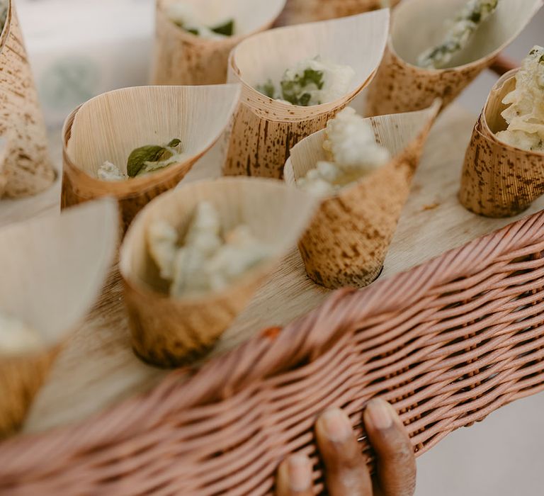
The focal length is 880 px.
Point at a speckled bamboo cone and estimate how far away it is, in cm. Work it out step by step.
Location: (210, 311)
Opposite edges: (132, 345), (277, 182)
Apparent span = √((277 − 132)² + (345 − 182)²) = 218 px
Physical span ≈ 6.6 cm
Distance from the camera = focal length × physical span ÷ apparent span = 880 × 6.6 ÷ 218 = 26.6 cm
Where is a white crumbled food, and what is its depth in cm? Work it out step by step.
Location: (204, 254)
Opposite edges: (150, 254), (269, 251)
Apparent span = √((269 − 150)² + (254 − 251)²) = 119 px
Physical span ≈ 3.5 cm
Distance from the camera = focal length × physical span ÷ apparent span = 880 × 3.5 ÷ 119 = 25.9 cm
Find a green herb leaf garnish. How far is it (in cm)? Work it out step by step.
Location: (302, 87)
Opposite edges: (283, 99), (322, 73)
Apparent span = √((322 − 283)² + (99 − 73)²) = 47 px
Physical span ≈ 1.8 cm
Distance from the camera = focal length × physical span ÷ apparent span = 880 × 1.8 ÷ 47 = 33.7 cm
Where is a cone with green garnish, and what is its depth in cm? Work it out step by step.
Location: (141, 141)
Opposite edges: (63, 179), (239, 93)
Apparent span = √((239 − 63)² + (179 − 93)²) = 196 px
Physical span ≈ 6.8 cm
Distance from the camera = focal length × physical span ÷ apparent span = 880 × 6.8 ÷ 196 = 30.5 cm
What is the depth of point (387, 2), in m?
0.398
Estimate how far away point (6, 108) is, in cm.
31.8
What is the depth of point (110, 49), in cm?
40.4
